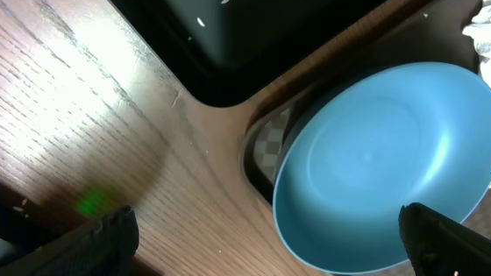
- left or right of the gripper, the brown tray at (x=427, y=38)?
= right
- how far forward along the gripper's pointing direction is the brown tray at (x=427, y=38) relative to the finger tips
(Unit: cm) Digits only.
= 17.0
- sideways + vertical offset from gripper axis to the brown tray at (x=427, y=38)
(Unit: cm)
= right 13.4, up 2.8
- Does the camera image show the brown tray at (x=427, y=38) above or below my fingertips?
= above
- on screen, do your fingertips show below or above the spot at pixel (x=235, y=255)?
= above
